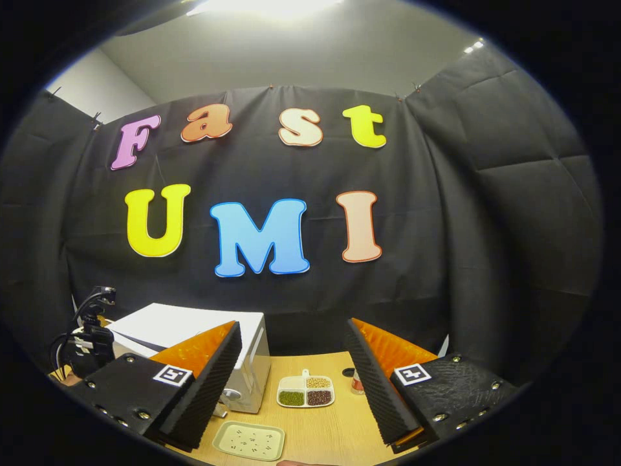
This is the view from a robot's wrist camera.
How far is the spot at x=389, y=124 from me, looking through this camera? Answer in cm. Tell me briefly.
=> The spot at x=389, y=124 has a depth from the camera of 76.8 cm.
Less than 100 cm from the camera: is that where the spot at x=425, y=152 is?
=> Yes
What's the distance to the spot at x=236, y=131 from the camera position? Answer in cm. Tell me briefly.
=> In camera coordinates, the spot at x=236, y=131 has a depth of 68.3 cm.
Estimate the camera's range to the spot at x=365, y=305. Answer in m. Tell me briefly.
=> The z-distance from the camera to the spot at x=365, y=305 is 0.699 m.
